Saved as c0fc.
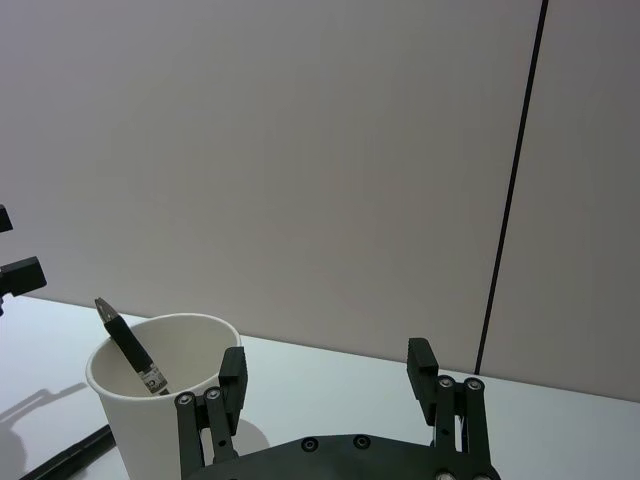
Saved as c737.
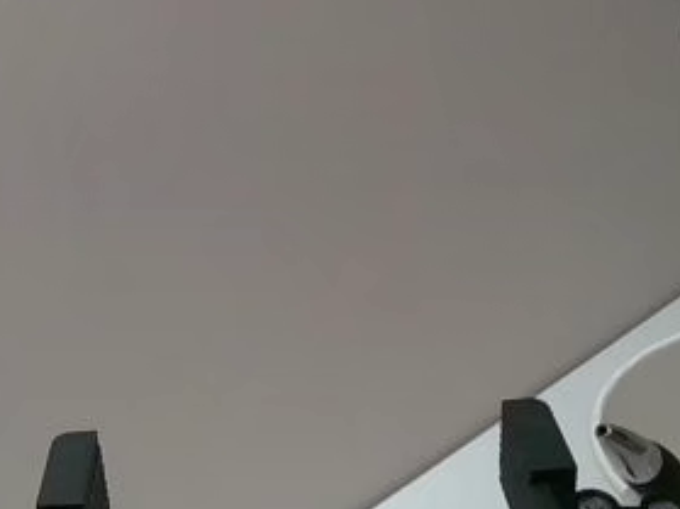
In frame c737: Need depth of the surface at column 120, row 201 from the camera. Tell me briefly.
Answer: Roughly 32.9 cm from the viewpoint.
